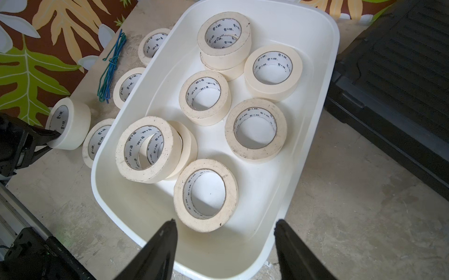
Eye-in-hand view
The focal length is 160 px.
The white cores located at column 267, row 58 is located 36.1 cm from the end effector's fingertips.
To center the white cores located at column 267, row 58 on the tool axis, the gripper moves 9.8 cm to the right and 8.2 cm up.
